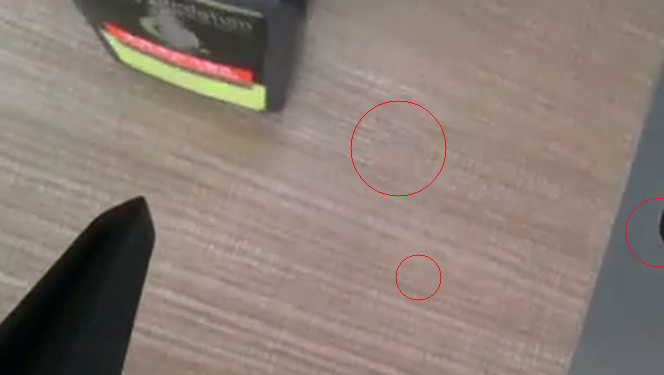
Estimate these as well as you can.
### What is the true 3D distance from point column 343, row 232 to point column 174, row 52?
Point column 343, row 232 and point column 174, row 52 are 8.9 cm apart.

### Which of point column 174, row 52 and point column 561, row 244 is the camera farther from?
Given point column 174, row 52 and point column 561, row 244, the farther one from the lens is point column 561, row 244.

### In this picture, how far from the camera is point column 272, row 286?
The camera is separated from point column 272, row 286 by 23.3 cm.

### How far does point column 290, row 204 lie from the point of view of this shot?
The image puts point column 290, row 204 at a depth of 23.7 cm.

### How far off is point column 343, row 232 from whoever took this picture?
The camera's distance to point column 343, row 232 comes out to 23.9 cm.

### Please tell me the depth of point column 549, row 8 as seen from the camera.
The distance between the lens and point column 549, row 8 is 26.0 cm.

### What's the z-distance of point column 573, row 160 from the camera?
The range from the camera to point column 573, row 160 is 25.5 cm.

